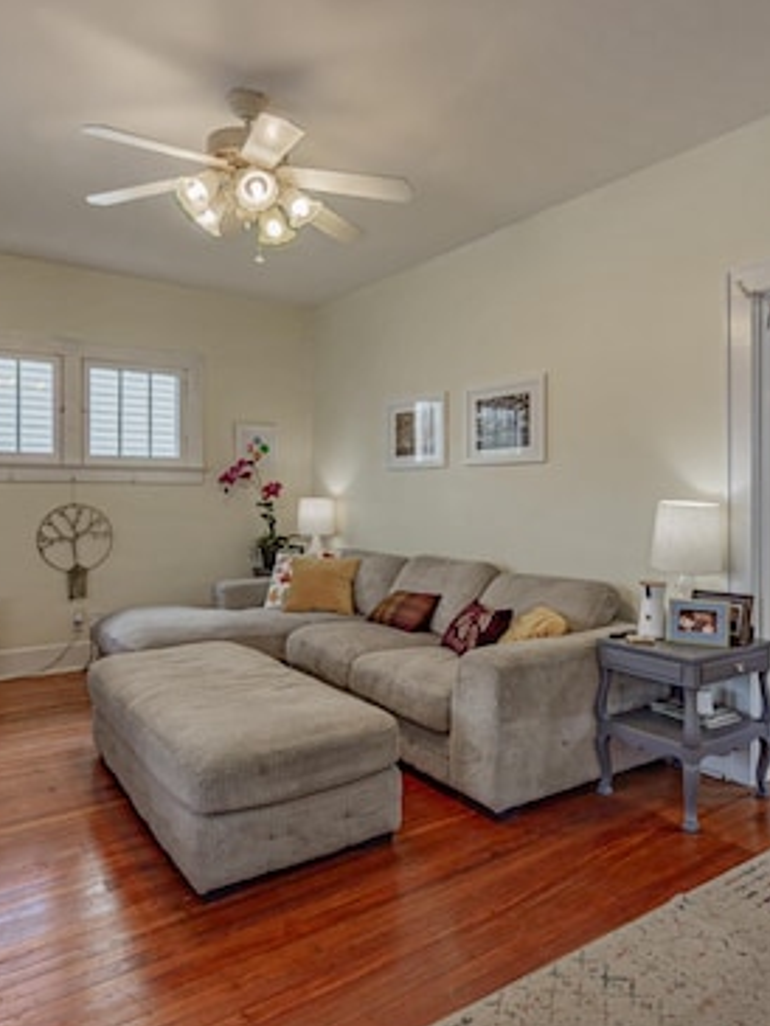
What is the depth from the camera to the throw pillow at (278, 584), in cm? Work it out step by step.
Edges: (286, 553), (272, 609)
Actual size parallel to the image plane: about 39.8 cm
Apparent size = sqrt((286 - 272)^2 + (609 - 553)^2) = 58 px
Focal length: about 740 px
Distance = focal length * actual size / apparent size = 740 * 39.8 / 58 = 507.8 cm
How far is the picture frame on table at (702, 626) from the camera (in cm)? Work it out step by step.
Edges: (667, 622), (730, 622)
Actual size parallel to the image plane: about 25.6 cm
Apparent size = 730 - 667 = 63 px
Distance = focal length * actual size / apparent size = 740 * 25.6 / 63 = 300.7 cm
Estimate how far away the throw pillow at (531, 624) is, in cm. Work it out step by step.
Edges: (501, 638), (569, 630)
Actual size parallel to the image plane: about 31.5 cm
Apparent size = sqrt((569 - 501)^2 + (638 - 630)^2) = 68 px
Distance = focal length * actual size / apparent size = 740 * 31.5 / 68 = 342.8 cm
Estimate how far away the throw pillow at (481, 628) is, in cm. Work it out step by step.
Edges: (441, 644), (512, 610)
Actual size parallel to the image plane: about 38.4 cm
Apparent size = sqrt((512 - 441)^2 + (644 - 610)^2) = 79 px
Distance = focal length * actual size / apparent size = 740 * 38.4 / 79 = 359.7 cm
